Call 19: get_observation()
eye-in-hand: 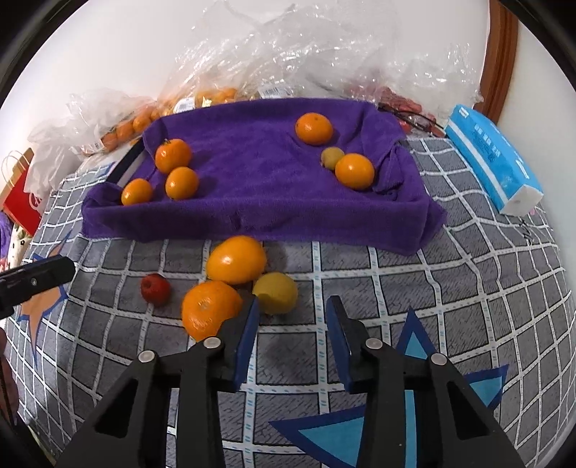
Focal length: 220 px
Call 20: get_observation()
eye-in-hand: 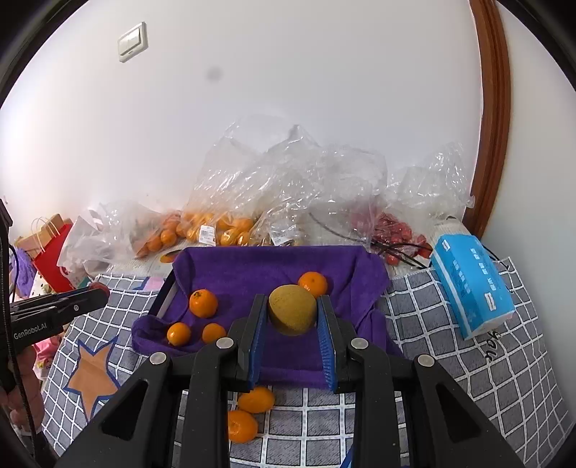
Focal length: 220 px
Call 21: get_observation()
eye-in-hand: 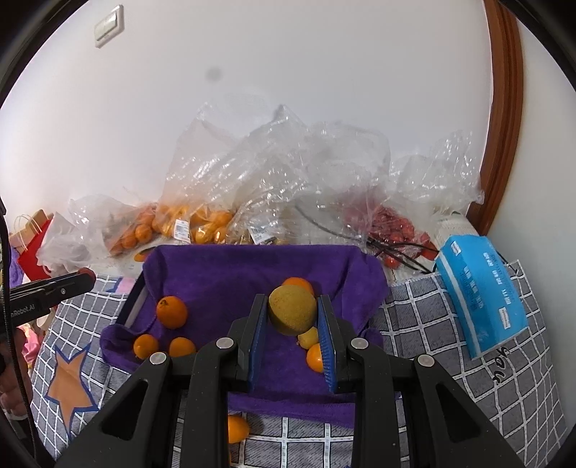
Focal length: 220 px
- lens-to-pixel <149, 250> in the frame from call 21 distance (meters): 0.38
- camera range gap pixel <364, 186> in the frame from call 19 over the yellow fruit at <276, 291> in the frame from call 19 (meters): 0.05
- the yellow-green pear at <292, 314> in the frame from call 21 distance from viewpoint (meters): 0.11
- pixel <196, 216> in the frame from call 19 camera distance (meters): 0.15
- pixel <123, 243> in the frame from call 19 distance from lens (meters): 0.17
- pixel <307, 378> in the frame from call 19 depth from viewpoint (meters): 0.11
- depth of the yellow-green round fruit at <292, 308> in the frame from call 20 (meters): 0.11
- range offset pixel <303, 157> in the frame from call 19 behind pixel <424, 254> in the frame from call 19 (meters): 0.06
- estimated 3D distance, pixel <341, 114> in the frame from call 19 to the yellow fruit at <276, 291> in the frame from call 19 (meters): 0.24
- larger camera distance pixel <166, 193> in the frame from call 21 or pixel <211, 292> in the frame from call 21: pixel <166, 193> in the frame from call 21
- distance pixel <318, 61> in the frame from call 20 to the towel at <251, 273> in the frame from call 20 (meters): 0.41
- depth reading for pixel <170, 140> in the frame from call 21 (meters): 0.36
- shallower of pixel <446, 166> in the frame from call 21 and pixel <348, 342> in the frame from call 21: pixel <348, 342> in the frame from call 21
